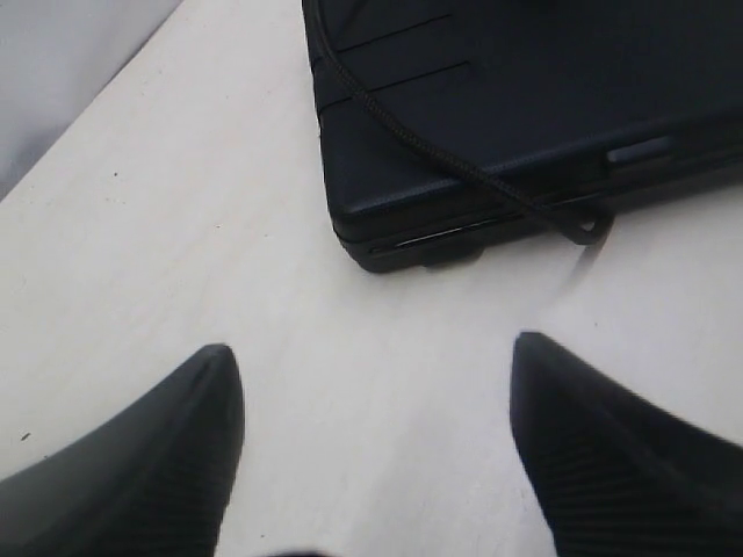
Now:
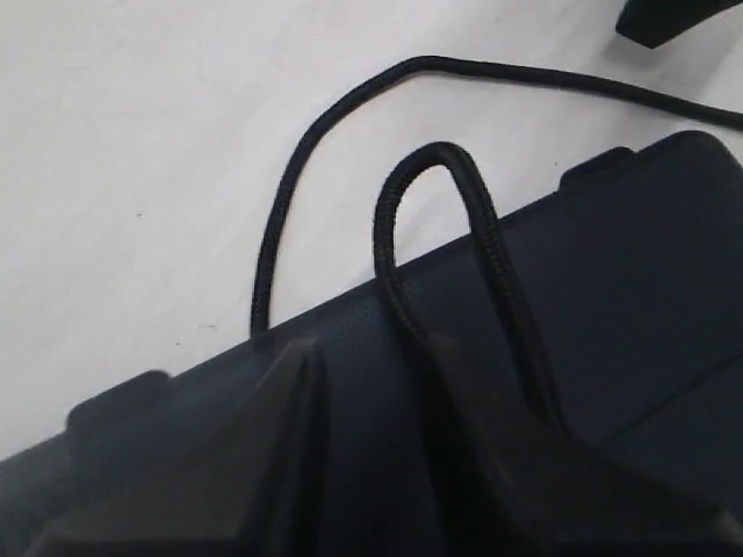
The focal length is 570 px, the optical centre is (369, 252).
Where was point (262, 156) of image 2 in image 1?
[301, 388]
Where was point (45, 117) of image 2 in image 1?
[114, 398]
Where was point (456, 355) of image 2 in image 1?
on the gripper
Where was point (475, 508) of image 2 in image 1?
on the gripper
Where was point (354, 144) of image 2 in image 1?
[384, 354]
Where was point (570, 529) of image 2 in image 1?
on the gripper
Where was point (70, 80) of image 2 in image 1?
[131, 357]
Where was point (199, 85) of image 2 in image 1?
[237, 331]
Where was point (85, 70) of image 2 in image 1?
[143, 343]
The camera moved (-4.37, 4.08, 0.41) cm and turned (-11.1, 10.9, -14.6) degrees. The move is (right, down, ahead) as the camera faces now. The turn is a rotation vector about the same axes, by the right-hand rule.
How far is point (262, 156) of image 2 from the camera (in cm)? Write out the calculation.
In image 1: (301, 388)
Lens distortion: small
With the camera's turn undone = (301, 388) rotated by (11.1, -10.9, 14.6) degrees = (172, 244)
Parallax in x = 172 - 262 = -90 px
Pixels from centre = 172 - 369 = -197 px
Depth = (focal length * move right - pixels from centre * move ahead) / parallax = (570 * (-4.37) - (-197) * 0.41) / (-90) = (-2490.9 - (-80.77)) / (-90) = -2410.13 / (-90) = 26.8 cm
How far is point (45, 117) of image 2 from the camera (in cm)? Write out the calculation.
In image 1: (114, 398)
Lens distortion: small
With the camera's turn undone = (114, 398) rotated by (11.1, -10.9, 14.6) degrees = (-40, 206)
Parallax in y = 206 - 117 = 89 px
Pixels from centre = 206 - 252 = -46 px
Depth = (focal length * move down - pixels from centre * move ahead) / parallax = (570 * 4.08 - (-46) * 0.41) / 89 = (2325.6 - (-18.86)) / 89 = 2344.46 / 89 = 26.3 cm
